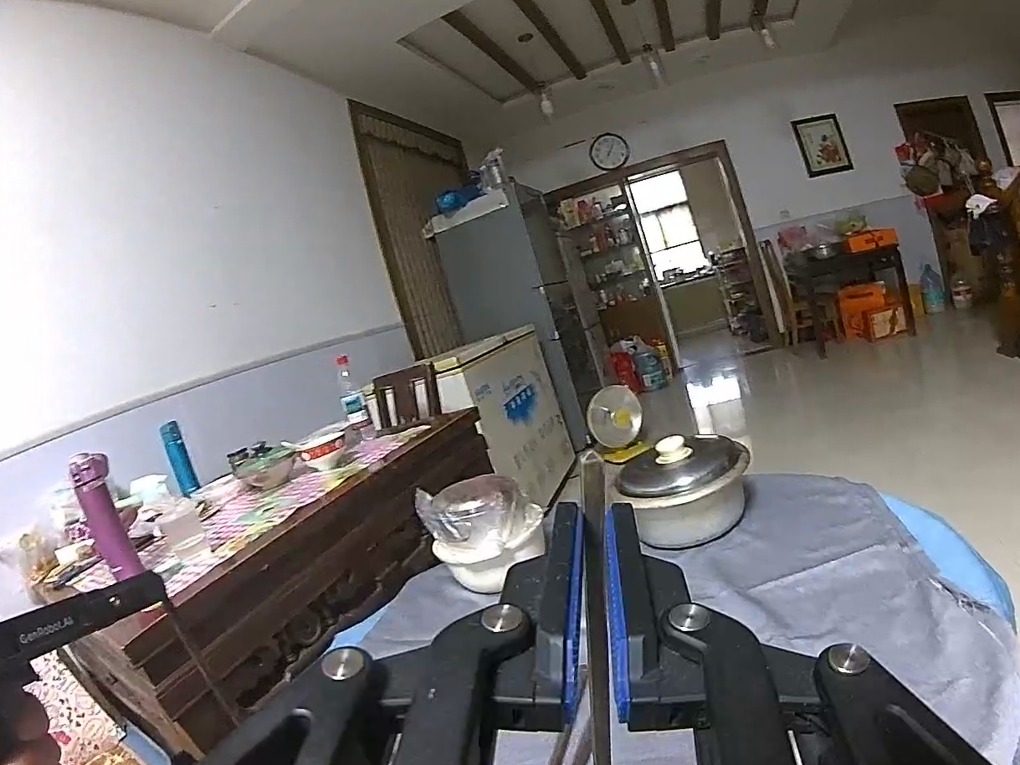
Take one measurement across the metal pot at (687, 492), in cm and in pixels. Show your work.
Physical span ≈ 16.2 cm
Edges: (682, 436), (682, 546)
Span in the image = 546 − 436 = 110 px
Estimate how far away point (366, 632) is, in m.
0.675
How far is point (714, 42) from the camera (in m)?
3.479
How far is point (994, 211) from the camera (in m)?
2.123
